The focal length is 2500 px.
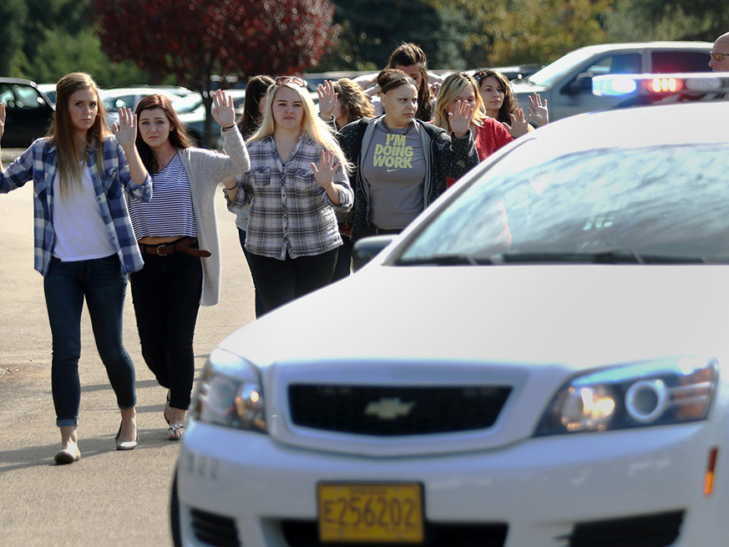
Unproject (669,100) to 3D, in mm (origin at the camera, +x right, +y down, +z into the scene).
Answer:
(1315, -746, 10791)

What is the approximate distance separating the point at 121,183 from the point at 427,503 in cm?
637

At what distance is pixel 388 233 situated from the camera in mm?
14375

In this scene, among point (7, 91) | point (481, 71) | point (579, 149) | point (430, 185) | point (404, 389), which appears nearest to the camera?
point (404, 389)

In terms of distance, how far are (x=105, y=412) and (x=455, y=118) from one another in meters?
2.61

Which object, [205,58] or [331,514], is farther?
[205,58]

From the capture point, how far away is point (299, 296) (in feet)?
46.4

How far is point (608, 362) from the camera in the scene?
616 cm

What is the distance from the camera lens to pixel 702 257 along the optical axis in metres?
7.53

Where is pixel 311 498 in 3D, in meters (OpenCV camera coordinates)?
(-0.13, 0.57, 6.31)

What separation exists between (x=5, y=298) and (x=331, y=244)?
9051 mm

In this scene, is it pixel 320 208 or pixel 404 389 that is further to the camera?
pixel 320 208

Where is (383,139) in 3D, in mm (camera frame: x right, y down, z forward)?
(110, -770, 14320)

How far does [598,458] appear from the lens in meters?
5.96

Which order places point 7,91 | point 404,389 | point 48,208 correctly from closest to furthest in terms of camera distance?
point 404,389 < point 48,208 < point 7,91

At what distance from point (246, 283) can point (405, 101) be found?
992cm

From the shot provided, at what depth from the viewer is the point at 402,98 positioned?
14149 millimetres

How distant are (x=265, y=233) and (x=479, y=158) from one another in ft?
6.11

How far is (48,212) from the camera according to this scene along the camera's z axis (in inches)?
472

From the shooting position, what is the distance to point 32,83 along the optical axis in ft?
190

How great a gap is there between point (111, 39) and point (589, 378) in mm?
54871

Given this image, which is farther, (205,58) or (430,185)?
(205,58)

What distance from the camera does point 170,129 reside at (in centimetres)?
1308
